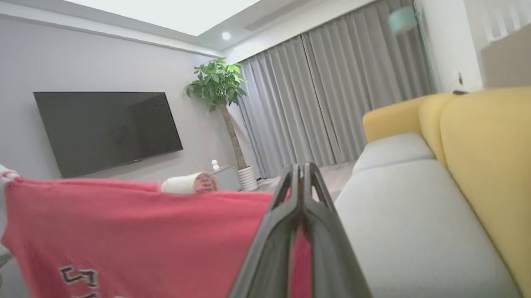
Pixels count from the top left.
- The gripper's maximum opening is 400 mm. Is the black wall-mounted television narrow enough to go between the fingers?
- no
- Without touching the camera, which way should the black wall-mounted television be moved sideways so that it's centred horizontally in the frame?
- right
